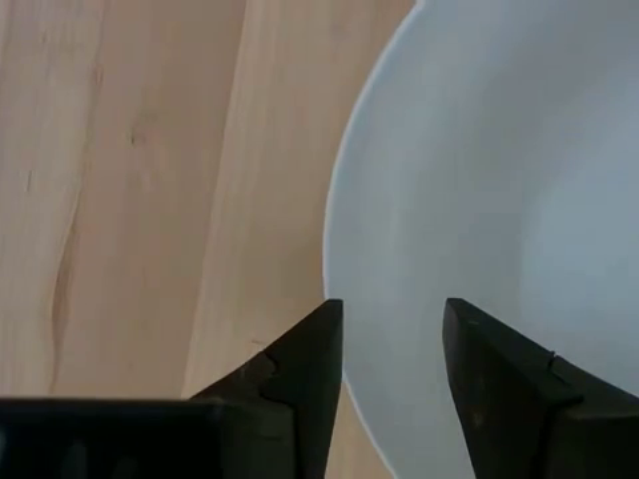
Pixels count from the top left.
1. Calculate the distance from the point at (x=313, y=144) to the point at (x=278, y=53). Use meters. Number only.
0.033
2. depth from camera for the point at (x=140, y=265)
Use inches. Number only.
6.2
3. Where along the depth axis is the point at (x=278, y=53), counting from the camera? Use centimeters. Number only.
14.9
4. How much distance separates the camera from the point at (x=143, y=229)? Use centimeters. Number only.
15.7
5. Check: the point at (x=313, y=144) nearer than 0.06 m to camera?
no
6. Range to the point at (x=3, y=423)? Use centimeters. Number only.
3.6
